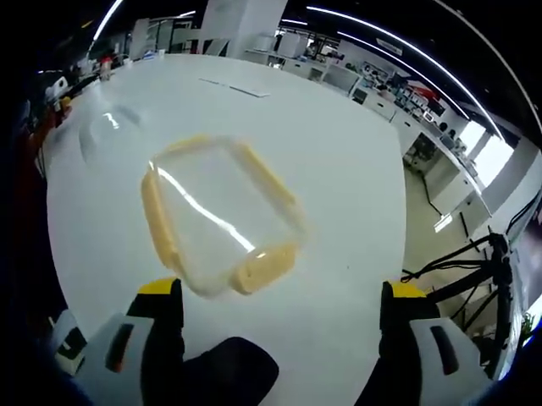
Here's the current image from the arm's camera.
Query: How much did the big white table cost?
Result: The photo can't tell.
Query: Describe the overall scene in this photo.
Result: A wide-angle view shows a large white tabletop with a clear, shiny item with yellowish edges lying on it. Dark and grey gripper parts with yellow patches appear along the bottom. Behind the table is a room with cluttered white desks and long strip lights on a dark ceiling.
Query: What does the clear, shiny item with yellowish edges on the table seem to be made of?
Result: It seems to be made of transparent plastic.
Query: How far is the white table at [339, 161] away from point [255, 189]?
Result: 19.1 cm
